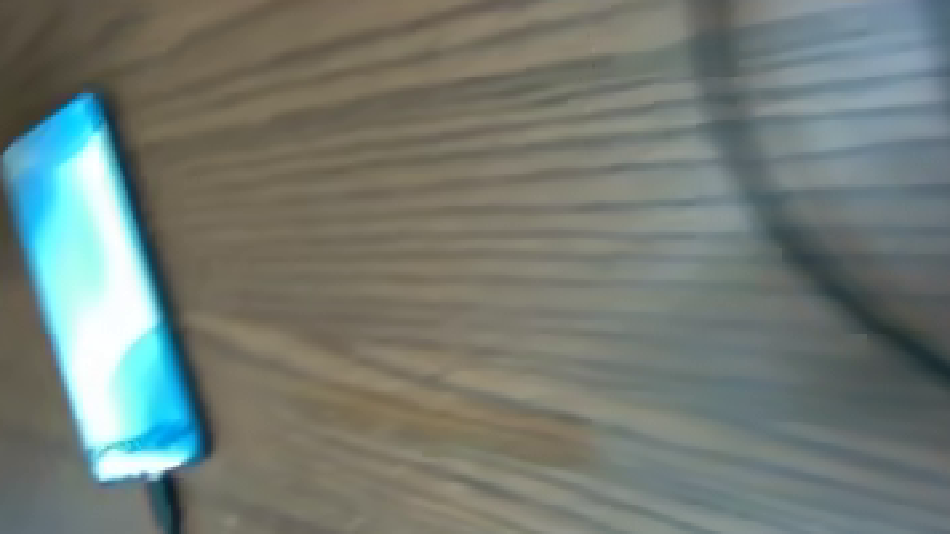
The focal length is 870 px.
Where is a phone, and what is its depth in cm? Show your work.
Position in the image: (62, 180)
Edge pixels: (45, 120), (155, 477)
Apparent size = √((155 − 45)² + (477 − 120)²) = 374 px
Physical size ≈ 16.0 cm
Distance = focal length × physical size ÷ apparent size = 870 × 16.0 ÷ 374 = 37.2 cm
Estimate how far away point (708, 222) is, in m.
0.239
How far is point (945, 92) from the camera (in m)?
0.206
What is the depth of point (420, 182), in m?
0.286
